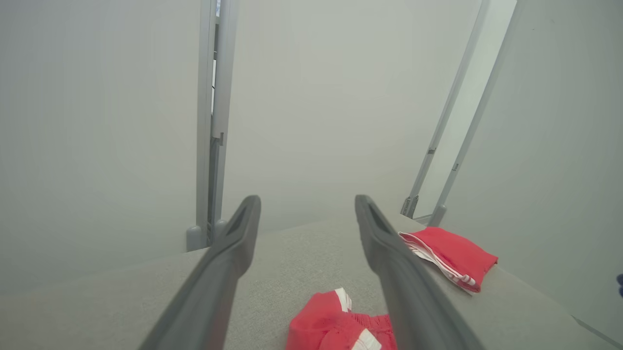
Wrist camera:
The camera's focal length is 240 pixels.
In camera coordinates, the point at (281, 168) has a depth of 73 cm.
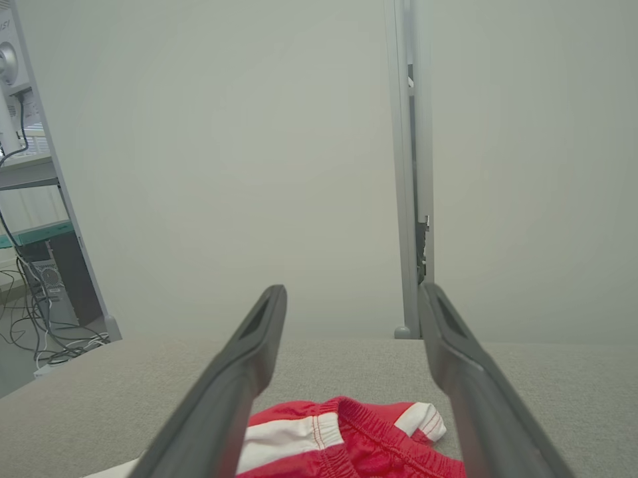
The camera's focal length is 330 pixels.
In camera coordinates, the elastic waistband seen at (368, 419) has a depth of 23 cm.
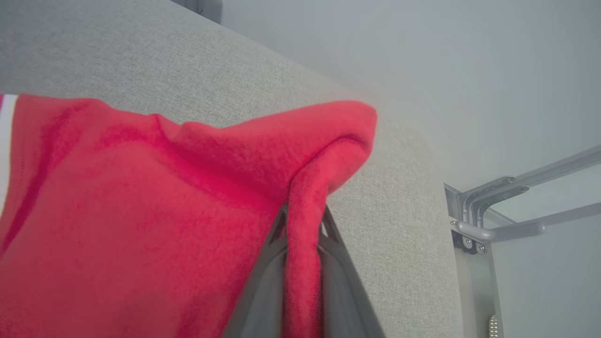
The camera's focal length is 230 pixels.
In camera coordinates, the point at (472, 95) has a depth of 49 cm.
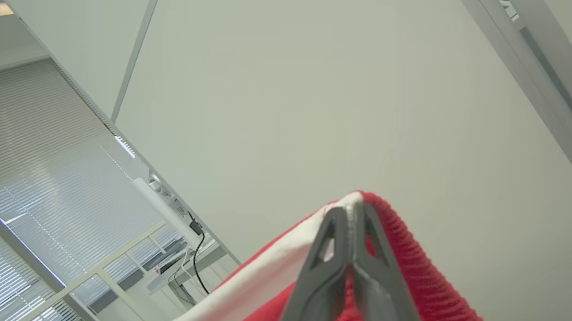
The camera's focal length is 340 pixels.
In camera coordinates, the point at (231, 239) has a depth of 106 cm.
